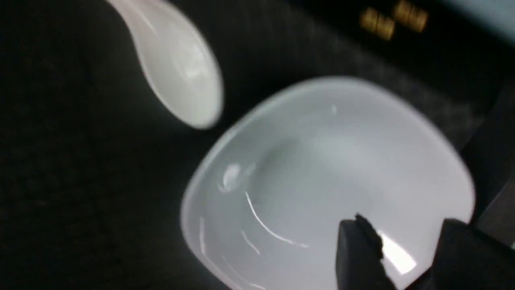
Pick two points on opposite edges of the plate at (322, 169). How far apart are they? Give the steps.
Physical size ≈ 13.7 cm
Opposite edges: (189, 183), (472, 183)
Size in the image = 472 - 189 = 283 px
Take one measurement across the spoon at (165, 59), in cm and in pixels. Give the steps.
Physical size ≈ 3.5 cm
Opposite edges: (143, 71), (205, 40)
Size in the image = √((205 - 143)² + (71 - 40)²) = 69 px
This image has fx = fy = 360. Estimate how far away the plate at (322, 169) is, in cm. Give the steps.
Distance = focal length × physical size / size in the image = 360 × 13.7 / 283 = 17.4 cm
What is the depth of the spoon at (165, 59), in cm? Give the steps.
Distance = focal length × physical size / size in the image = 360 × 3.5 / 69 = 18.3 cm
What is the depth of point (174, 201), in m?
0.20
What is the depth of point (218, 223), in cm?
19.2
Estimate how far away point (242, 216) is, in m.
0.19
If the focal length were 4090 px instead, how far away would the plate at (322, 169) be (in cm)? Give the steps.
Distance = focal length × physical size / size in the image = 4090 × 13.7 / 283 = 198.0 cm
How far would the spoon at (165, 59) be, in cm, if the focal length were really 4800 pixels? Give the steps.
Distance = focal length × physical size / size in the image = 4800 × 3.5 / 69 = 243.5 cm
